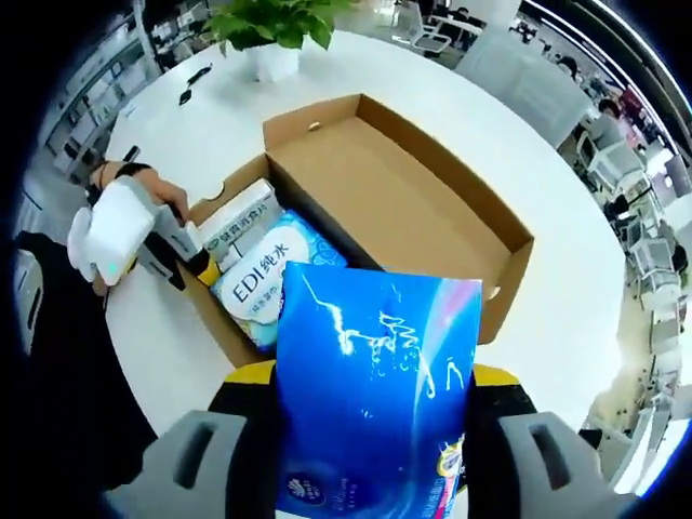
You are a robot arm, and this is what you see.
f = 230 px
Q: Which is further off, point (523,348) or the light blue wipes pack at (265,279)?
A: point (523,348)
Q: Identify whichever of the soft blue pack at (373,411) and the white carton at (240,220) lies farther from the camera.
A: white carton
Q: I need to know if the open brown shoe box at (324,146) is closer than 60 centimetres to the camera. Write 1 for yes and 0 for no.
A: 1
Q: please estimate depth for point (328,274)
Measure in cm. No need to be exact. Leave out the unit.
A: 9
